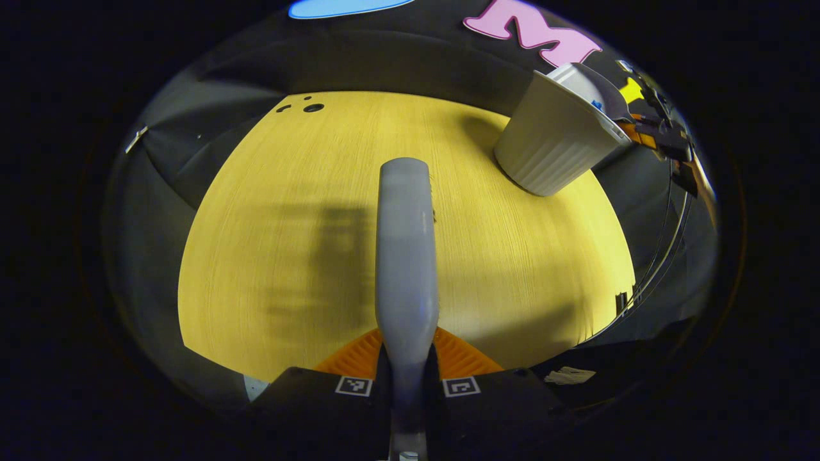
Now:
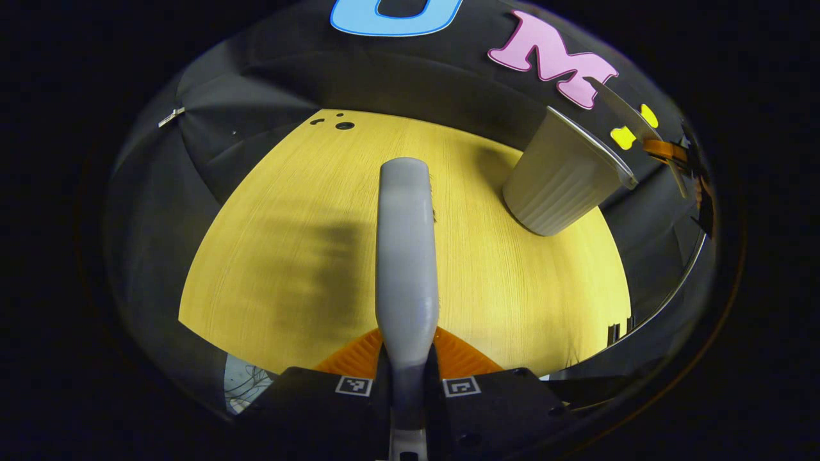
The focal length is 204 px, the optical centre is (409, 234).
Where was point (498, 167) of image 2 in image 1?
[486, 131]
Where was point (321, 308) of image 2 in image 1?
[317, 308]
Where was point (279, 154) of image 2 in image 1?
[248, 148]
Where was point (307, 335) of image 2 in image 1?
[309, 339]
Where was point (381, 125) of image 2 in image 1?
[352, 101]
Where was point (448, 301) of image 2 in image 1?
[450, 286]
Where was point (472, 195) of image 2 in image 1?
[460, 164]
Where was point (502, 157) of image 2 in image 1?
[489, 122]
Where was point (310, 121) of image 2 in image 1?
[276, 110]
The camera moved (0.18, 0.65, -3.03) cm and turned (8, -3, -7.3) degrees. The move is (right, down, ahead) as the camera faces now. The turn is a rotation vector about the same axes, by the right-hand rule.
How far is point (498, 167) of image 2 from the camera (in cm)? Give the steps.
In image 1: (486, 131)
Lens distortion: too large to triangulate
Depth by eye: about 49.7 cm
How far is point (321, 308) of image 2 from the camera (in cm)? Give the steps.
In image 1: (317, 308)
Lens distortion: too large to triangulate
Depth by eye: about 23.1 cm
